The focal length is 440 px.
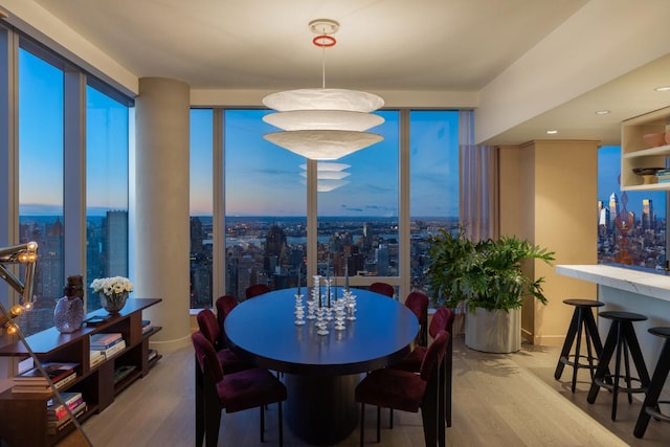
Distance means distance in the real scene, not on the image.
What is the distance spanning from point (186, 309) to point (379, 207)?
2.71 metres

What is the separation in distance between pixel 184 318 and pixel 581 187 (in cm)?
496

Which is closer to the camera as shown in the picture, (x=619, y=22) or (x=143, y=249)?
(x=619, y=22)

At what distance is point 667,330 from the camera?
307 centimetres

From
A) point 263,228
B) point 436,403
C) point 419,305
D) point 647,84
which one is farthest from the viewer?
point 263,228

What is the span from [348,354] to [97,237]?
3.26 metres

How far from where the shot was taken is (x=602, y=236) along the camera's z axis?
5676mm

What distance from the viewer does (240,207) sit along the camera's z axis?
5.68 meters

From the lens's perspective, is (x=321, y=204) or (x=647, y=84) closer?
(x=647, y=84)

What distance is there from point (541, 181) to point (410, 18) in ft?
9.24

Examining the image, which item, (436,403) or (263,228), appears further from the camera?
(263,228)

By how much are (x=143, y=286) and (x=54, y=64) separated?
2.39 meters

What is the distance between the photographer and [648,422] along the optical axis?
3.10m

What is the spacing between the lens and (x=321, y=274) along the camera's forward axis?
225 inches

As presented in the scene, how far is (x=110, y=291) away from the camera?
3.70 metres

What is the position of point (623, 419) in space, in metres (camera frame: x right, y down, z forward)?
(2.20, 1.49, 3.32)

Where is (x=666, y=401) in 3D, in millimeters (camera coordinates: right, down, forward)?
(2399, 1289, 3152)

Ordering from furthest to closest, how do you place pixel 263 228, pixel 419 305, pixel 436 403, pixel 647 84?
pixel 263 228 → pixel 419 305 → pixel 647 84 → pixel 436 403

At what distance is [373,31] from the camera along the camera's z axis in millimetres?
3582

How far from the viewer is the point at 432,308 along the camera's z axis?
580 centimetres

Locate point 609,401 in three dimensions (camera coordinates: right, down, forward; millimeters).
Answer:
(2302, 1491, 3646)

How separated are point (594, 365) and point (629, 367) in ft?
1.80

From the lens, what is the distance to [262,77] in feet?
15.9
